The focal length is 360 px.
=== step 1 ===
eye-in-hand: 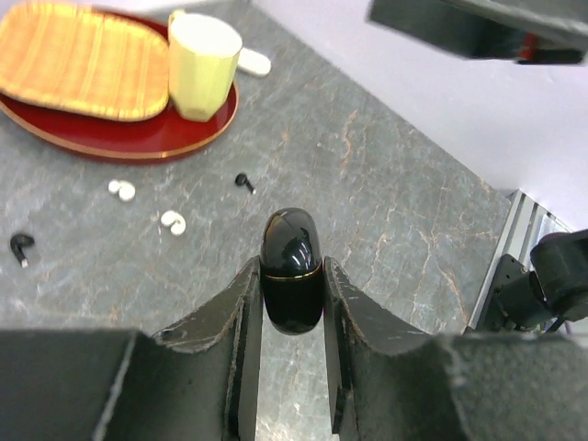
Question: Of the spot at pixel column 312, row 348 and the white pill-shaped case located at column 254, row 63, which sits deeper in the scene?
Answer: The white pill-shaped case located at column 254, row 63.

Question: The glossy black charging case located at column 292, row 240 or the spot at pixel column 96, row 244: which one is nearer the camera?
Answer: The glossy black charging case located at column 292, row 240.

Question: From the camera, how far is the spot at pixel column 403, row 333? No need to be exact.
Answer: Approximately 8 cm.

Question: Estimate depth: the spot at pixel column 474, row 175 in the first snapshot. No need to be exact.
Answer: Approximately 69 cm.

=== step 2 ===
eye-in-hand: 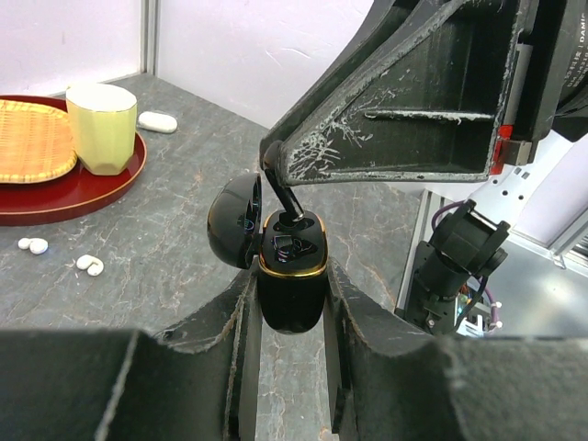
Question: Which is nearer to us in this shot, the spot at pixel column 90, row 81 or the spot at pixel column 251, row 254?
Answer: The spot at pixel column 251, row 254.

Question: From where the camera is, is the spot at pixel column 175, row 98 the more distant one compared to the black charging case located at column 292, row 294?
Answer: Yes.

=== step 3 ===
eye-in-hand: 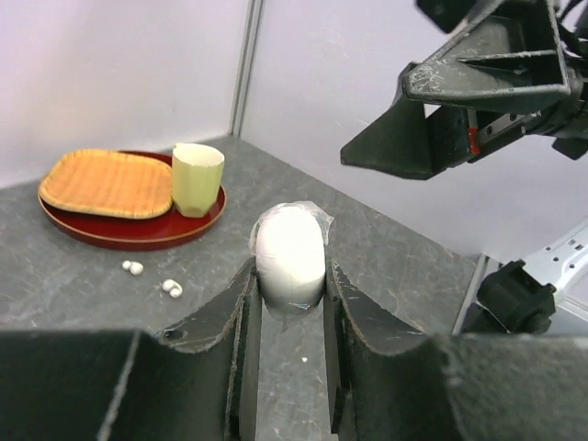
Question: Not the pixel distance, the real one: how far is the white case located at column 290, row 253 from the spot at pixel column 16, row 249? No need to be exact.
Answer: Approximately 53 cm.

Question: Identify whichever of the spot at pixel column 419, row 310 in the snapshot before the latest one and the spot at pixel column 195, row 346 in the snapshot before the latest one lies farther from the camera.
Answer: The spot at pixel column 419, row 310 in the snapshot before the latest one.

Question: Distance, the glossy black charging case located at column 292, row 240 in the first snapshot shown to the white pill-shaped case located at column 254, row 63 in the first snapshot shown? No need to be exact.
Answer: Approximately 56 cm.

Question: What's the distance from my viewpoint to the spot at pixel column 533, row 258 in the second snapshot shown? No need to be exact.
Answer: Approximately 71 cm.

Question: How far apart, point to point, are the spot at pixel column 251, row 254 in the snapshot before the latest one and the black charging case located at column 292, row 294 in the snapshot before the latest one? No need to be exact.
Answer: Approximately 2 cm.

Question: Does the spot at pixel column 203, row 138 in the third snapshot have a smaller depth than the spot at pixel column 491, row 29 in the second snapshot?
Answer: No.

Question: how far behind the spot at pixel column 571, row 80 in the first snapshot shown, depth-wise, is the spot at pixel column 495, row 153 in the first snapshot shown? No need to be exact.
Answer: Approximately 12 cm.

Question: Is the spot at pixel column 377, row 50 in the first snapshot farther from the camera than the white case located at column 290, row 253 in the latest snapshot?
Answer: Yes.

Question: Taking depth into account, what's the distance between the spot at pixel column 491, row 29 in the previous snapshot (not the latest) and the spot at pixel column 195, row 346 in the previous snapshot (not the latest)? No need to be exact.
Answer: Approximately 14 cm.

